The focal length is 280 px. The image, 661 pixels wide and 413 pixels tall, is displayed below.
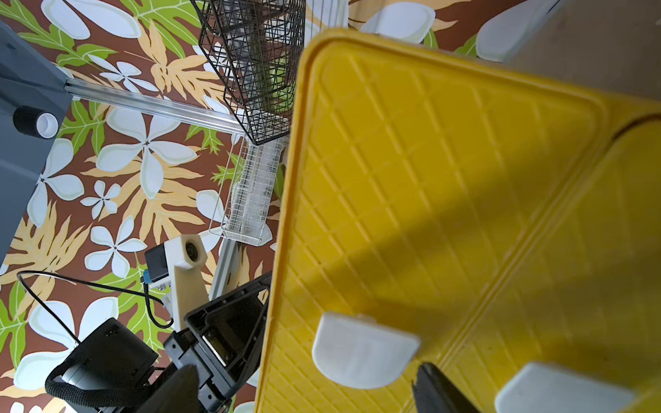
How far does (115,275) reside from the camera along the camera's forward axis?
0.651 metres

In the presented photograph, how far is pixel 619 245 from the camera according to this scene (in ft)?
0.285

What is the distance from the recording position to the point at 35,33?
1.837 ft

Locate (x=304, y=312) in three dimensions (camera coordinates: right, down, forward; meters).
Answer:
(-0.011, 0.039, 0.110)

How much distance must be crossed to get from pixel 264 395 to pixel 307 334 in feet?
0.173

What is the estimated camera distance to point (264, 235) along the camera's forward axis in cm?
72.8

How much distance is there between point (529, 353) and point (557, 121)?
0.080 metres

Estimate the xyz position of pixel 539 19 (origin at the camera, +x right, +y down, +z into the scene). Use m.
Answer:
(0.261, -0.219, 0.392)

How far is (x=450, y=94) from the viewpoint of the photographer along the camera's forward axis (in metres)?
0.072

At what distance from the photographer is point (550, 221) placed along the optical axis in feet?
0.282

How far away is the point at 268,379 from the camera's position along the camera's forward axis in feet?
0.437

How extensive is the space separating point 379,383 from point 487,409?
2.13 inches

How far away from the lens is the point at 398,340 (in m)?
0.102

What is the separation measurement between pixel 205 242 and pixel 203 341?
546mm

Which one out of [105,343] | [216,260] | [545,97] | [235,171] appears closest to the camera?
[545,97]

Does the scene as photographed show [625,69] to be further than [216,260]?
No

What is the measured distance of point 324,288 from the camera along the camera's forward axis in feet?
0.341

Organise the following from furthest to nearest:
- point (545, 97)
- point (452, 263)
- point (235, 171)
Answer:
1. point (235, 171)
2. point (452, 263)
3. point (545, 97)

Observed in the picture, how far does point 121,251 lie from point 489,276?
81.6cm

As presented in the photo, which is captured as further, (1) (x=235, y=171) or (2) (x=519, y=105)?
(1) (x=235, y=171)

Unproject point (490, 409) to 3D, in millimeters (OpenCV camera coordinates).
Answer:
(69, 82, 127)

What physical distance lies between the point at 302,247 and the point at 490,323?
0.072 metres
